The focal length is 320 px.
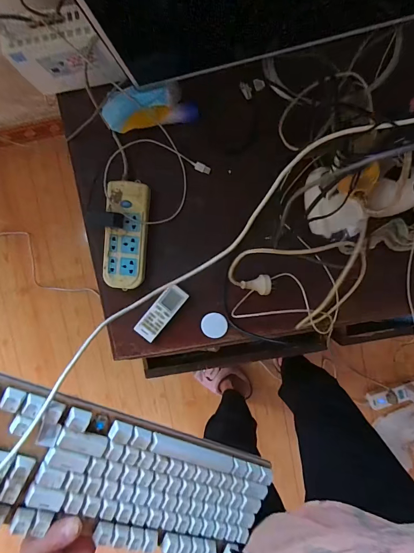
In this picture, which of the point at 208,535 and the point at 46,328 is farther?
the point at 46,328

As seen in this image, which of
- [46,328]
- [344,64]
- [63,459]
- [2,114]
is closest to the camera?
[63,459]

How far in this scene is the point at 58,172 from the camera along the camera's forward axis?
3.648 feet

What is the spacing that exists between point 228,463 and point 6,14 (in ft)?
2.25

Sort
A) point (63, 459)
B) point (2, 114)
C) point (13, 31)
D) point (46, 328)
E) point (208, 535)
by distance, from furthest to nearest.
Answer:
point (46, 328)
point (2, 114)
point (13, 31)
point (208, 535)
point (63, 459)

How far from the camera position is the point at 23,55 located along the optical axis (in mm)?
505

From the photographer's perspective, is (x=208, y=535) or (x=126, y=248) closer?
(x=208, y=535)

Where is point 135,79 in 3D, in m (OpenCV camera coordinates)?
(-0.116, -0.323, 0.531)

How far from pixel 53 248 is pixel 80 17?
2.672 ft

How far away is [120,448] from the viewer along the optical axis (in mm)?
341

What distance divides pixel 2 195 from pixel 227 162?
3.041ft

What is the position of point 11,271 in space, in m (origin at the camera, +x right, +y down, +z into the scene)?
(-0.699, -0.016, 1.159)

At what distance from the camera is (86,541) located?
1.146 feet

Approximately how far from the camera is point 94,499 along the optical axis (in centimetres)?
33.3

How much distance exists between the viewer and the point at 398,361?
45.78 inches

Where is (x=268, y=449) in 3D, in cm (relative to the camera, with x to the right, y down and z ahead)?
(21.6, 60.2, 113.1)

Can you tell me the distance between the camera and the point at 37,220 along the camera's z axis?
1139 mm

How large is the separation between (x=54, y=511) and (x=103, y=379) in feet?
3.03

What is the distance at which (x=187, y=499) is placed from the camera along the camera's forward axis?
1.247ft

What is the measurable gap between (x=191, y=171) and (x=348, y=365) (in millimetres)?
884

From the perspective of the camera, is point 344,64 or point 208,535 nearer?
point 208,535

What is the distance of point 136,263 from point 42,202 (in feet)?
2.35

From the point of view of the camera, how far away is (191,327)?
663mm
